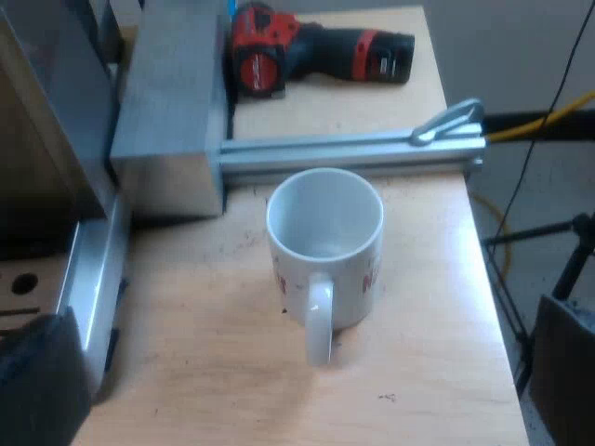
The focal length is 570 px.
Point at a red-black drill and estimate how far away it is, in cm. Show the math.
Position in the image: (316, 51)
Edge pixels: (230, 45), (410, 72)
Apparent span = √((410 - 230)² + (72 - 45)²) = 182 px
True span ≈ 18.6 cm
Depth = focal length · true span / apparent span = 570 · 18.6 / 182 = 58.3 cm
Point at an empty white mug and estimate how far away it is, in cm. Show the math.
Position in the image: (325, 242)
Edge pixels: (316, 168), (344, 329)
Apparent span = √((344 - 316)² + (329 - 168)²) = 163 px
True span ≈ 12.5 cm
Depth = focal length · true span / apparent span = 570 · 12.5 / 163 = 43.7 cm
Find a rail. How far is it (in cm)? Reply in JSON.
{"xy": [353, 149], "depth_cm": 51.3}
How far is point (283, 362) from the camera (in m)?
0.42
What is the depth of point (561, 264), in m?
1.38
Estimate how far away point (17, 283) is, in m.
0.41
